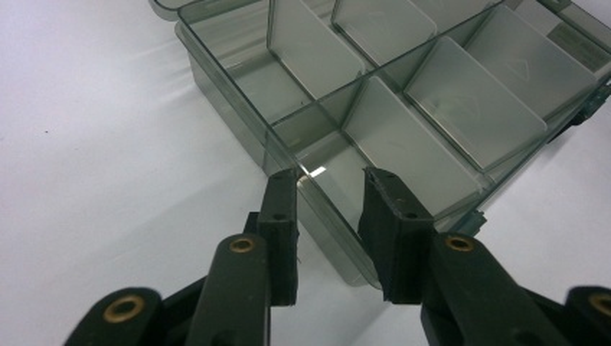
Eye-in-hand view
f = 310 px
(1) how far between the spot at pixel x=454, y=137 and the spot at pixel x=420, y=185
Give it in mm.
Solution: 54
(2) Say how much deeper the spot at pixel x=503, y=202 sits than the spot at pixel x=85, y=172. Give it in mm.
Solution: 30
(3) Where along the depth axis is the spot at pixel x=420, y=185, counting from the camera? Give it in mm.
Solution: 132
(4) Can you tell me which is farther away, the spot at pixel x=454, y=137 or the spot at pixel x=42, y=265?
Solution: spot at pixel x=454, y=137
